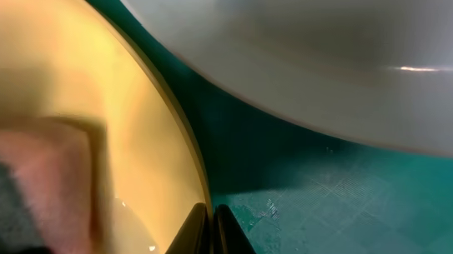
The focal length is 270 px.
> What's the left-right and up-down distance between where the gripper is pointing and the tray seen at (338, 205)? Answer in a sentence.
Move 4.6 cm right and 0.3 cm up.
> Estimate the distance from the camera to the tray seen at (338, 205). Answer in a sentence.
I'd say 9.7 cm.
